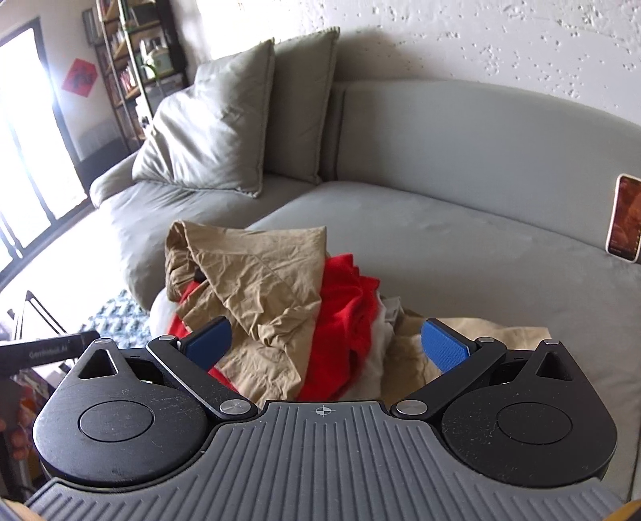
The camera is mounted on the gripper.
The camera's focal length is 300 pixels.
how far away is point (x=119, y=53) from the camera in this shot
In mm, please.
Looks like 1436 mm.
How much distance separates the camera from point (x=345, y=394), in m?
Depth: 0.27 m.
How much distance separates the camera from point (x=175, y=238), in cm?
Its depth is about 47 cm.
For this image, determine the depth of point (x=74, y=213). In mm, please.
The camera is 2056 mm from point (x=74, y=213).
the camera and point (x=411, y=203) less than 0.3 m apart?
No
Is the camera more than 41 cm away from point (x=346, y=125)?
Yes
